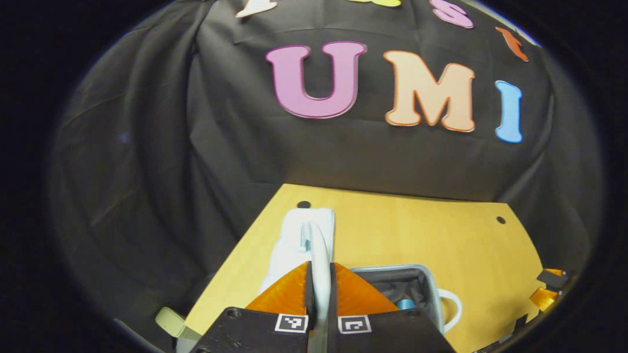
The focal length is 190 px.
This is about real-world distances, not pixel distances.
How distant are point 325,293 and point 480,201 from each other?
2.900 ft

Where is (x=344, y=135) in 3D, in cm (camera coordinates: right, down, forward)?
(9.9, -15.4, 59.1)

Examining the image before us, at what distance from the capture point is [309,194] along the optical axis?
2.427 feet

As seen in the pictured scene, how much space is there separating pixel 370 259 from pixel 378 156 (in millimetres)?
375

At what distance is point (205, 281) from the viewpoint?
751 millimetres

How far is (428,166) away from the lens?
1.876 feet

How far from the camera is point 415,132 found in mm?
519

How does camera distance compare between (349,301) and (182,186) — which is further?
(182,186)

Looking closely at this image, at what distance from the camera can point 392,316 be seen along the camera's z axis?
5.5 centimetres

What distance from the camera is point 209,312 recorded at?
277 millimetres

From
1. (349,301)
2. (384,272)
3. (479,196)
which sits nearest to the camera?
(349,301)

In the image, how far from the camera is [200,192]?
0.756 meters

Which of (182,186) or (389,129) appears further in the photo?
(182,186)

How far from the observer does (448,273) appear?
0.338 m

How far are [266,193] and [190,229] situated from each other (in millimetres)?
427

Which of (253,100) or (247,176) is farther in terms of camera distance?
(247,176)

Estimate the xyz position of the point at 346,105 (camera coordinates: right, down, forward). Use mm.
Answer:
(95, -249, 532)

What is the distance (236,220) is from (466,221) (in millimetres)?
1070

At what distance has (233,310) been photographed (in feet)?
0.193

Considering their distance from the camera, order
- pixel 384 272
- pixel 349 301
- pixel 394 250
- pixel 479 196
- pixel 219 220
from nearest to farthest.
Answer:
pixel 349 301 < pixel 384 272 < pixel 394 250 < pixel 479 196 < pixel 219 220

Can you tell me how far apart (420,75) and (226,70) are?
0.671 metres

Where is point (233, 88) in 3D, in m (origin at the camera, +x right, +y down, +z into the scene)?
(-0.305, -0.378, 0.585)

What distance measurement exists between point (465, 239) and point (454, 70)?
62.5 cm
